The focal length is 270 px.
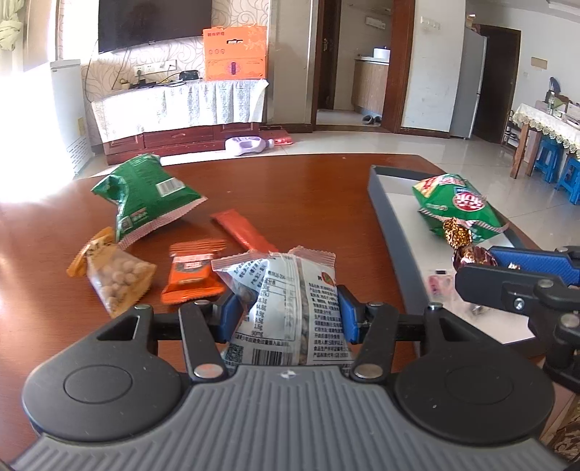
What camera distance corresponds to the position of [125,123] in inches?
60.15

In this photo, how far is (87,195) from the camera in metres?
0.373

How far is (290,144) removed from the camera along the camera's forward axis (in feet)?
6.652

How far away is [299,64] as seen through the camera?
6.506 ft

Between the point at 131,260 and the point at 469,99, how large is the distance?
379.8cm

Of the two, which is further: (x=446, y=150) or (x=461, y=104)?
(x=461, y=104)

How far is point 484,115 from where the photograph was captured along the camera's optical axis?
3.258 m

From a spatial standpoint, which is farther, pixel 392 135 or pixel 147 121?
pixel 392 135

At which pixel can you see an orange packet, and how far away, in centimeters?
(191, 279), 21.3 centimeters

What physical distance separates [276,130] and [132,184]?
2019 mm

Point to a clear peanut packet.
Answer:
(116, 279)

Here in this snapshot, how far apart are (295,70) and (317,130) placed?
629 mm

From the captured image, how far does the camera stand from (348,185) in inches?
16.49

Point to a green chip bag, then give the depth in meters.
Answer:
(460, 206), 0.247 meters

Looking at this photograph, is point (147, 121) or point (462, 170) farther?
point (462, 170)

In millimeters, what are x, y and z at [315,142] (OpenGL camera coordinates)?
(216, 671, -2115)

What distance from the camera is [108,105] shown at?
139.9 centimetres

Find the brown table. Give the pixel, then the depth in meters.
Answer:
(308, 195), 0.386 meters

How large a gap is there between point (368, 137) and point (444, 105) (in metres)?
1.225

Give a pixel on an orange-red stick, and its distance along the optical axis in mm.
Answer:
(243,232), 287 mm

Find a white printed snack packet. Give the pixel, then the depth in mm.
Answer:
(290,308), 109 mm

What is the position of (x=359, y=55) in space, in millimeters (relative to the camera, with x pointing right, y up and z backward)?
(980, 2386, -3165)

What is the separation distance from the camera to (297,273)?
4.88 inches
